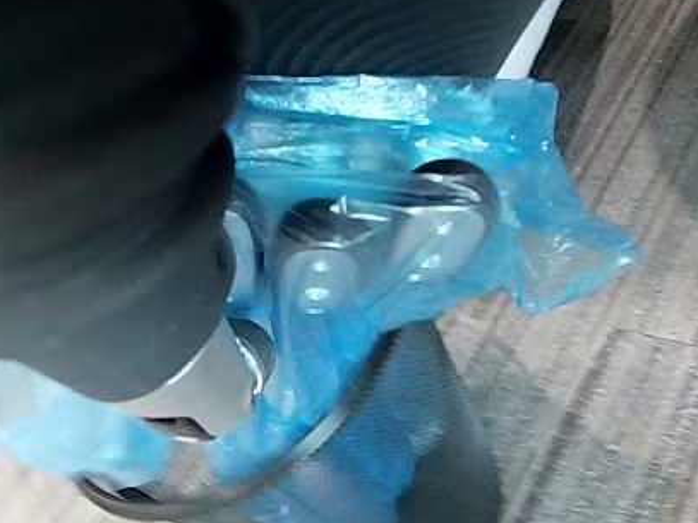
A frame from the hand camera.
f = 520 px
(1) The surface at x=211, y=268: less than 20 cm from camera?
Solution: yes
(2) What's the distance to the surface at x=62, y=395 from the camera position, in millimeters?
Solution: The camera is 104 mm from the surface at x=62, y=395.
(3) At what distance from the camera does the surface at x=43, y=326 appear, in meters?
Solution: 0.059 m from the camera.
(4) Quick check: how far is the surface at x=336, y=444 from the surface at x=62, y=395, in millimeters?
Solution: Roughly 81 mm in a straight line.
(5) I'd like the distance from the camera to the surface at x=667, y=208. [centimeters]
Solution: Close to 45.5 cm.
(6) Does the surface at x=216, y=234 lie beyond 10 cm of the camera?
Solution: no
